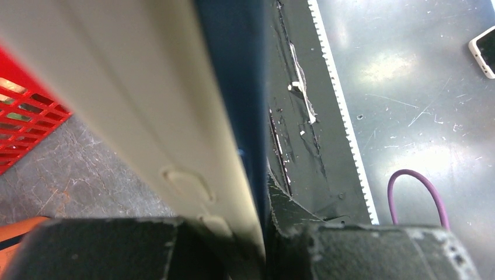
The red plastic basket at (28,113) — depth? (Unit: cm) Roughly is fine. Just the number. 28
